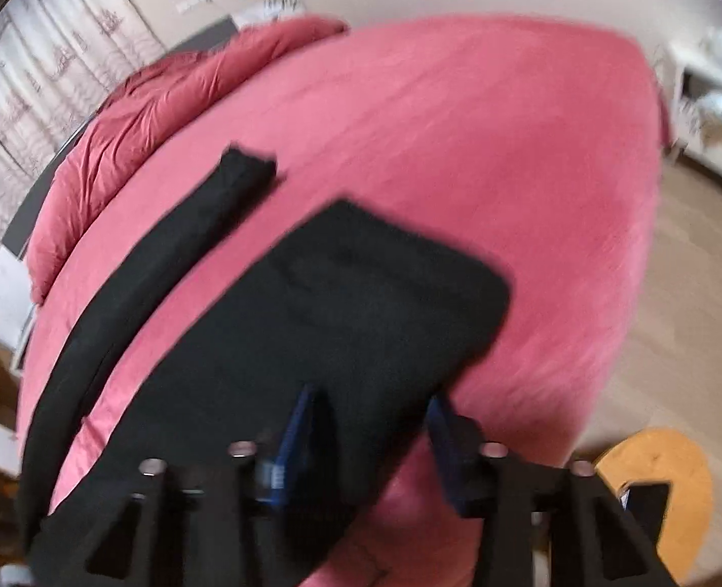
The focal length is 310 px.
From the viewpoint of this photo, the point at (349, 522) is 10.2 cm away.
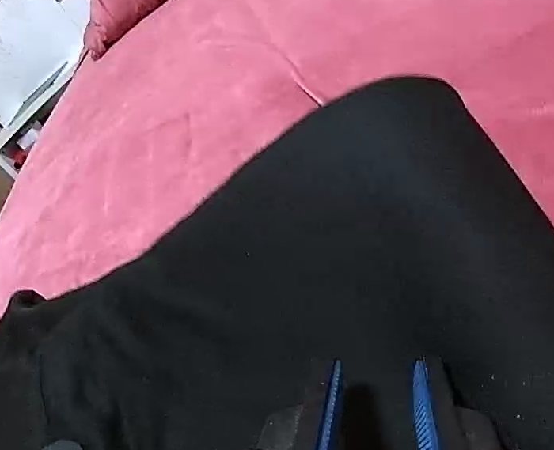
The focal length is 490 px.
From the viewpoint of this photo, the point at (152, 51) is 75.0 cm away.
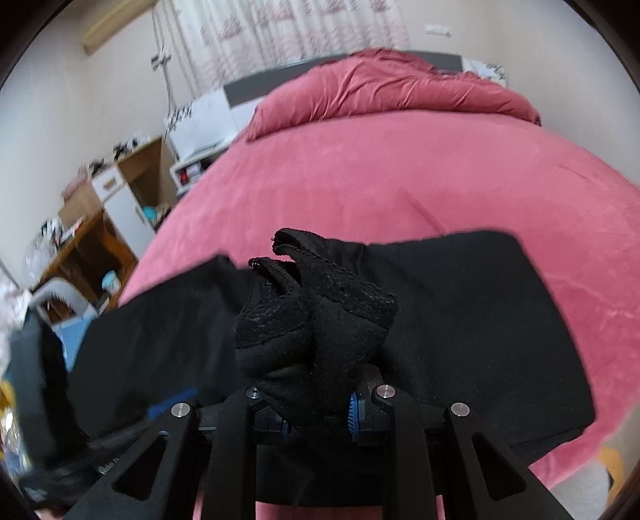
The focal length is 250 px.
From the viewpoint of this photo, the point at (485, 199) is 30.5 cm away.
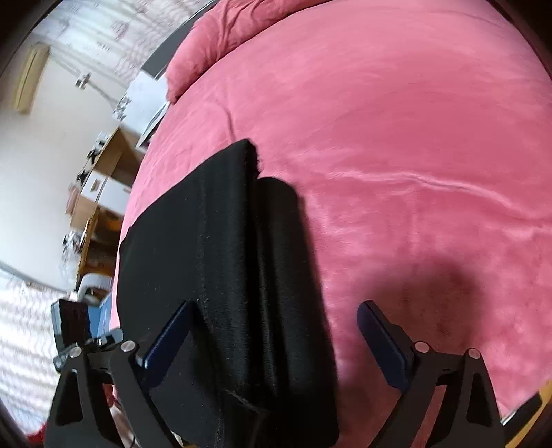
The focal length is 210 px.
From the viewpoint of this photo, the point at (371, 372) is 9.1 cm away.
